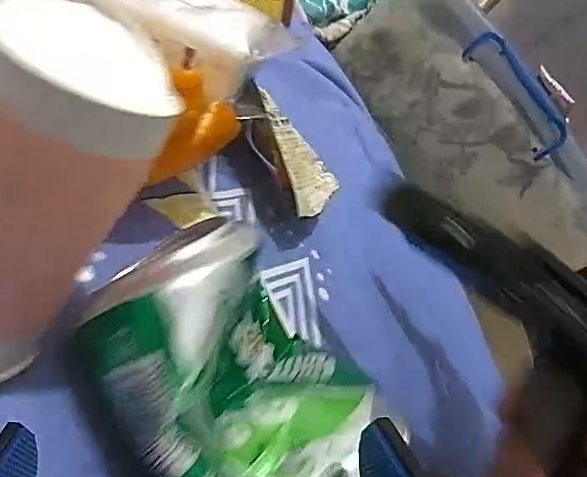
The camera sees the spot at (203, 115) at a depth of 7.0 in.
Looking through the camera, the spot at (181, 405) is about 4.7 in away.
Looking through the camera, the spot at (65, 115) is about 3.3 in away.
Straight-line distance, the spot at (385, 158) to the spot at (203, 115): 11.8 in.
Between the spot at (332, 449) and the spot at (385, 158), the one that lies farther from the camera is the spot at (385, 158).
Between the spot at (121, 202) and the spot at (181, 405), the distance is 2.1 in.
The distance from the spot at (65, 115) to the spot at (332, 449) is 4.3 in.
